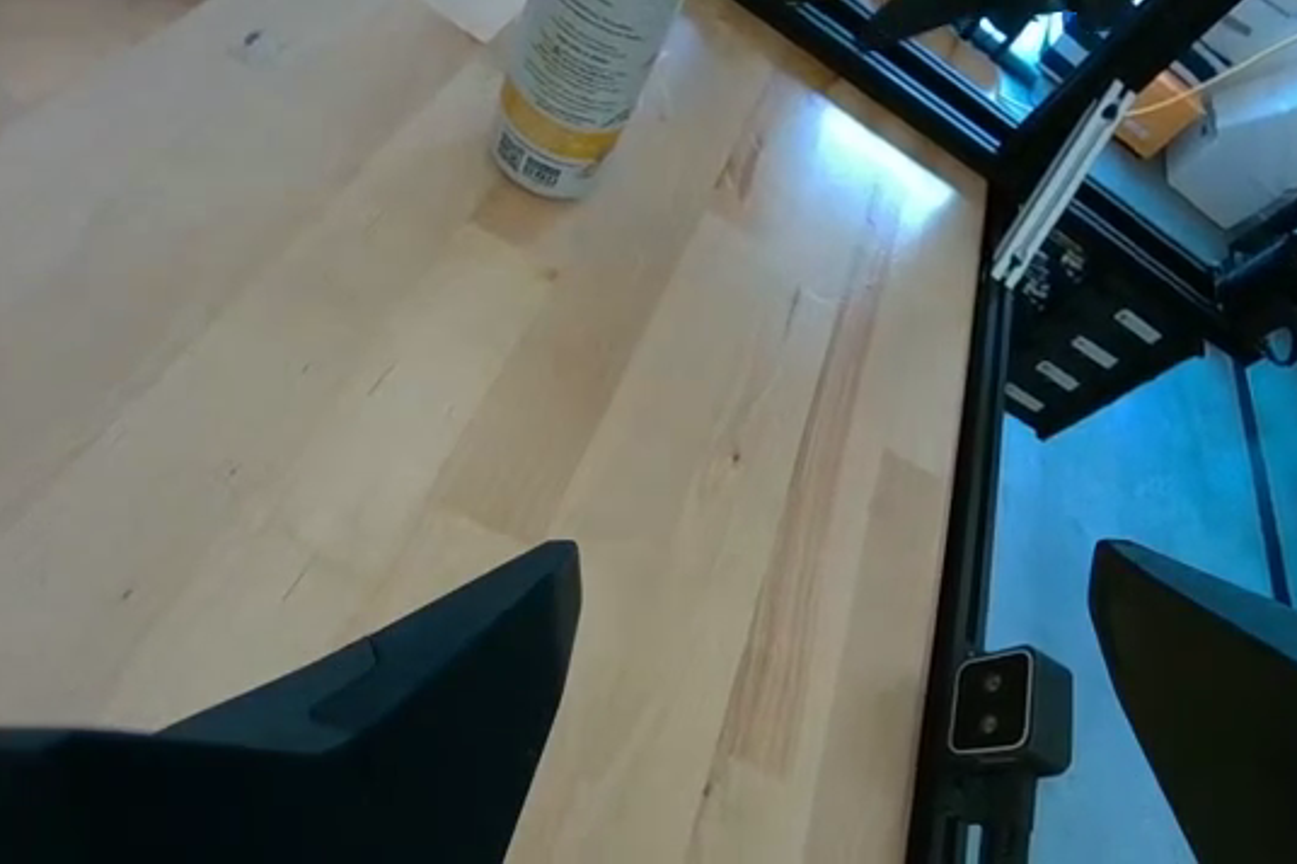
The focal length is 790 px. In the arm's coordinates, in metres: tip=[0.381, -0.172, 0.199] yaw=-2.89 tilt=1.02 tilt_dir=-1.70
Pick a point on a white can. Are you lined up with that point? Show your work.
White can: pixel (594, 32)
Spot straight below the gripper: (473, 778)
Error right in the image ≈ -0.026 m (measured in the arm's xy plane; from this camera angle, the point appears right of the landing spot)
Error up in the image ≈ 0.263 m
Image right, in the arm's axes = (cos(yaw), sin(yaw)) = (cos(-2.89), sin(-2.89)) = (-0.969, -0.249)
Image up, in the arm's axes = (-sin(yaw), cos(yaw)) = (0.249, -0.969)
Move = error right × image right + error up × image up = -0.026 × (-0.969, -0.249) + 0.263 × (0.249, -0.969) = (0.091, -0.248) m
Goal = tip + move = (0.381, -0.172) + (0.091, -0.248) = (0.472, -0.420) m
Length of the move = √(0.091² + (-0.248)²) = 0.264 m
Lined up (within 0.02 m)? 0.264 ≥ 0.02, so no
